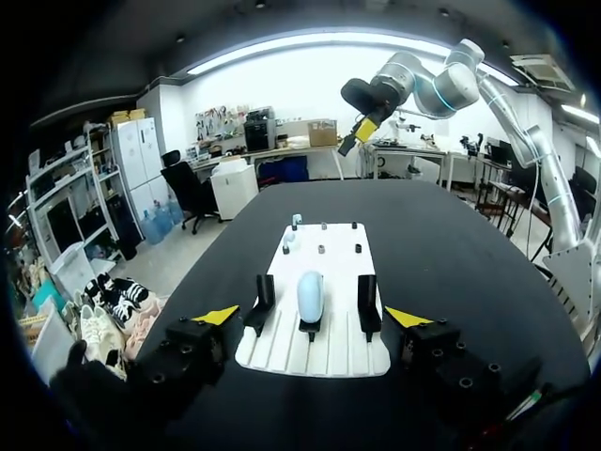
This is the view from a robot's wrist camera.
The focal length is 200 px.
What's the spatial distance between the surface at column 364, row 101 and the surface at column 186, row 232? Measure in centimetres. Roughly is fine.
272 cm
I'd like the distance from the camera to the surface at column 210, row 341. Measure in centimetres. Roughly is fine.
7 cm
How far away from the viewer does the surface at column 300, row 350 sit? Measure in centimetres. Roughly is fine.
18 cm
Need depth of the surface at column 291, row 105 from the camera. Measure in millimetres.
2590 mm
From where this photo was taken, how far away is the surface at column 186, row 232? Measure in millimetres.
2299 mm
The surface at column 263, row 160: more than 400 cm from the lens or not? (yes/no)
No
